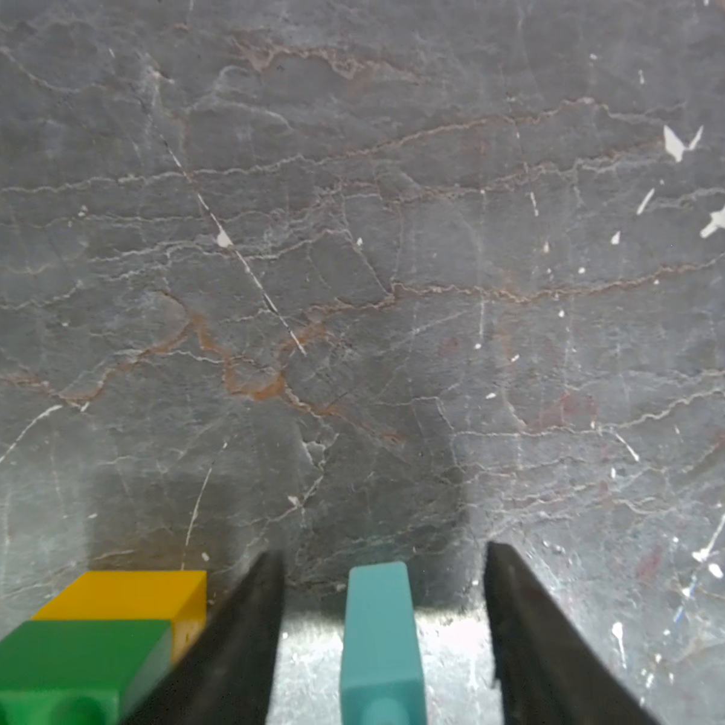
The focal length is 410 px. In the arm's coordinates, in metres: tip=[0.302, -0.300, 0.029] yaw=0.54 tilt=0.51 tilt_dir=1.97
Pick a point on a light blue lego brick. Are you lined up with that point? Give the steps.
Light blue lego brick: pixel (380, 634)
Where the gripper would land: (385, 576)
Error right in the picture ≈ -0.002 m
Error up in the picture ≈ -0.005 m
Picture right, in the arm's axes = (cos(yaw), sin(yaw)) = (cos(0.54), sin(0.54)) = (0.858, 0.514)
Picture up, in the arm's axes = (-sin(yaw), cos(yaw)) = (-0.514, 0.858)
Move = error right * picture right + error up * picture up = -0.002 * (0.858, 0.514) + (-0.005) * (-0.514, 0.858) = (0.001, -0.005) m
New position = tip + move = (0.302, -0.300) + (0.001, -0.005) = (0.303, -0.305) m
Length of the move = sqrt(0.001^2 + (-0.005)^2) = 0.005 m
Lined up (within 0.02 m)? 0.005 < 0.02, so yes
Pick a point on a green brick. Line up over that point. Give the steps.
Green brick: pixel (58, 672)
Where the gripper would land: (385, 576)
Error right in the picture ≈ -0.061 m
Error up in the picture ≈ -0.006 m
Picture right, in the arm's axes = (cos(yaw), sin(yaw)) = (cos(0.54), sin(0.54)) = (0.858, 0.514)
Picture up, in the arm's axes = (-sin(yaw), cos(yaw)) = (-0.514, 0.858)
Move = error right * picture right + error up * picture up = -0.061 * (0.858, 0.514) + (-0.006) * (-0.514, 0.858) = (-0.049, -0.037) m
New position = tip + move = (0.302, -0.300) + (-0.049, -0.037) = (0.253, -0.337) m
Length of the move = sqrt((-0.049)^2 + (-0.037)^2) = 0.061 m
Already lined up (within 0.02 m)? 0.061 >= 0.02, so no
